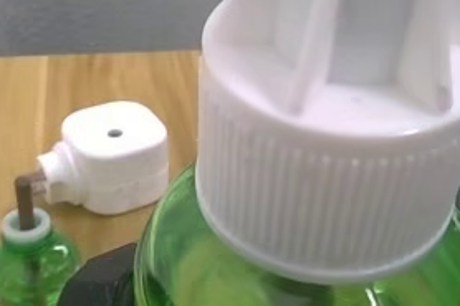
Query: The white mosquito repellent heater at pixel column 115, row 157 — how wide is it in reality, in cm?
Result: ~7 centimetres.
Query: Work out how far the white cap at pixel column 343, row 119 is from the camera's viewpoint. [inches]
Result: ~2 inches.
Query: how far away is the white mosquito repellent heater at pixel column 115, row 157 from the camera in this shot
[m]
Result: ~0.34 metres.
